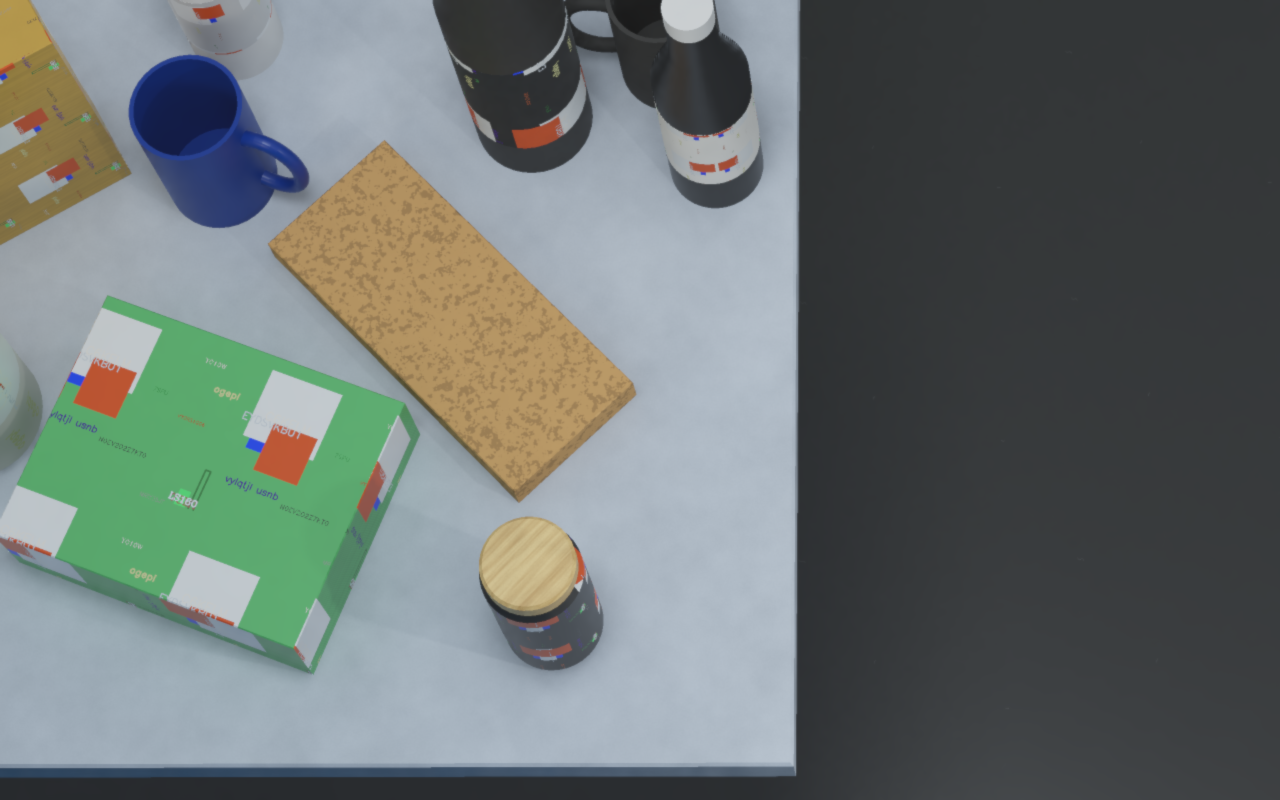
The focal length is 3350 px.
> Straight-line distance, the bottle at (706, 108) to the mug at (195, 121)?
0.37m
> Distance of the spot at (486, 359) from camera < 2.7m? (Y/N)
Y
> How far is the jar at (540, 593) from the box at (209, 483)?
0.24m
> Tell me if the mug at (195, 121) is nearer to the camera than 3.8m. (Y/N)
Y
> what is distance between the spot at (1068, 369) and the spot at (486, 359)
0.81m
